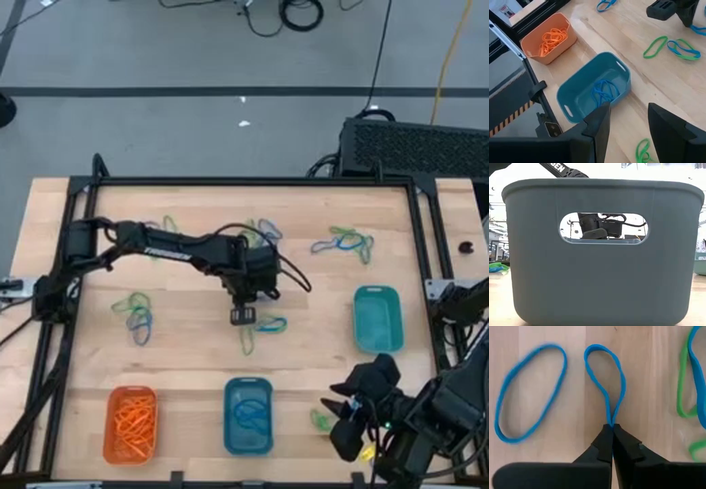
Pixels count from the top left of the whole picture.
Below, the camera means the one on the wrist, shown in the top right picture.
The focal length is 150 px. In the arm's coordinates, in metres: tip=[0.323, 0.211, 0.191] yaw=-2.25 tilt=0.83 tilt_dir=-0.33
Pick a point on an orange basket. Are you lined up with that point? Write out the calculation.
Orange basket: at (549, 36)
Going straight down, the gripper lands at: (658, 131)
Error right in the image ≈ -0.295 m
Error up in the image ≈ 0.286 m
Image right, in the arm's axes = (cos(yaw), sin(yaw)) = (cos(-2.25), sin(-2.25)) = (-0.628, -0.778)
Image up, in the arm's axes = (-sin(yaw), cos(yaw)) = (0.778, -0.628)
Move = error right × image right + error up × image up = -0.295 × (-0.628, -0.778) + 0.286 × (0.778, -0.628) = (0.408, 0.050) m
Goal = tip + move = (0.323, 0.211) + (0.408, 0.050) = (0.731, 0.261) m
Distance to move = √(0.408² + 0.050²) = 0.411 m
Lined up (within 0.02 m)? 0.411 ≥ 0.02, so no
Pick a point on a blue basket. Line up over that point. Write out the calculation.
Blue basket: at (593, 86)
Going straight down, the gripper lands at: (658, 131)
Error right in the image ≈ -0.139 m
Error up in the image ≈ 0.109 m
Image right, in the arm's axes = (cos(yaw), sin(yaw)) = (cos(-2.25), sin(-2.25)) = (-0.628, -0.778)
Image up, in the arm's axes = (-sin(yaw), cos(yaw)) = (0.778, -0.628)
Move = error right × image right + error up × image up = -0.139 × (-0.628, -0.778) + 0.109 × (0.778, -0.628) = (0.172, 0.040) m
Goal = tip + move = (0.323, 0.211) + (0.172, 0.040) = (0.495, 0.251) m
Distance to move = √(0.172² + 0.040²) = 0.177 m
Lined up before the move (within 0.02 m)? 0.177 ≥ 0.02, so no
